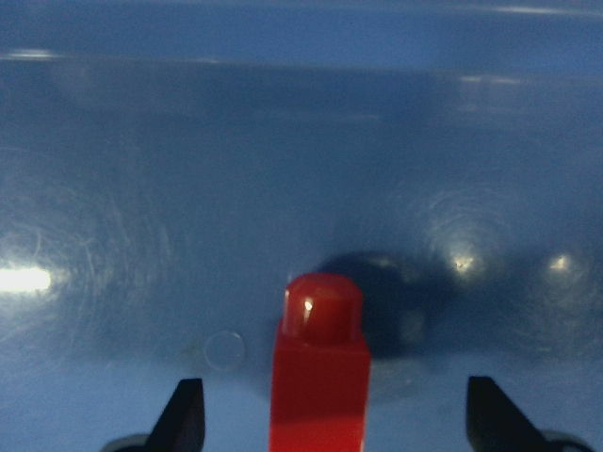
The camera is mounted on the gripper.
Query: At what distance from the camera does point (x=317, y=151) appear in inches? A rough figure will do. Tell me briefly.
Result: Along the camera's viewing axis, point (x=317, y=151) is 6 in out.
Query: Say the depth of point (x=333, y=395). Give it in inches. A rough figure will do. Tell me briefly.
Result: The distance from the camera to point (x=333, y=395) is 6 in.
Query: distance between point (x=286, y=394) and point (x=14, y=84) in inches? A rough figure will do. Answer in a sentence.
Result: The actual distance between point (x=286, y=394) and point (x=14, y=84) is close to 6 in.
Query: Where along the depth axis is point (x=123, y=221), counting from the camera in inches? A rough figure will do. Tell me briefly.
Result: The camera sees point (x=123, y=221) at a depth of 6 in.
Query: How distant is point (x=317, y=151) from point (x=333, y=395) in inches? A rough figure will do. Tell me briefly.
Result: The straight-line distance between point (x=333, y=395) and point (x=317, y=151) is 3 in.
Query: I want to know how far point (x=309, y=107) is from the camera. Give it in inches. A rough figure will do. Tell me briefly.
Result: By my estimate, point (x=309, y=107) is 6 in from the camera.
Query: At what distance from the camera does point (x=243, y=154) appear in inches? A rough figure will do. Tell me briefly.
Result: The distance from the camera to point (x=243, y=154) is 6 in.
